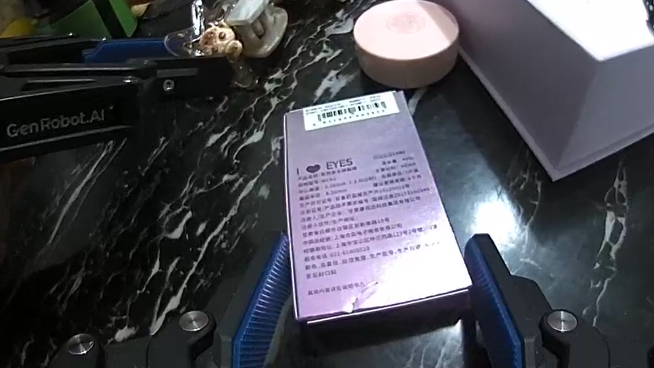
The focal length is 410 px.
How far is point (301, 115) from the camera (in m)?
0.16
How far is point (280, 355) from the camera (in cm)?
11.6
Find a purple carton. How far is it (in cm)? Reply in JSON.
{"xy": [370, 232], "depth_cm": 11.9}
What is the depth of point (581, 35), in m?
0.20
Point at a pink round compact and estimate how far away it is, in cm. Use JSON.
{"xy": [406, 41], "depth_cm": 17.8}
